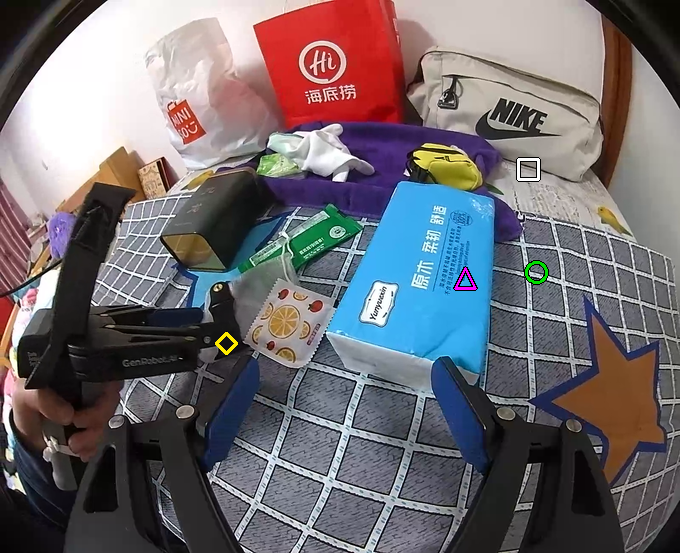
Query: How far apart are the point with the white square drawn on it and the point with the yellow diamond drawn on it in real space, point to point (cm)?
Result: 45.8 cm
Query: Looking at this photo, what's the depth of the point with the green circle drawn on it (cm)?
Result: 19.5 cm
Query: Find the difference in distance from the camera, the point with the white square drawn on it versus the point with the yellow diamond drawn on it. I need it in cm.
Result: 11.5 cm
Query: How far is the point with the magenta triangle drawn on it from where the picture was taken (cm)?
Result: 14.1 cm
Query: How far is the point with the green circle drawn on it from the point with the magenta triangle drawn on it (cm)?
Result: 12.0 cm
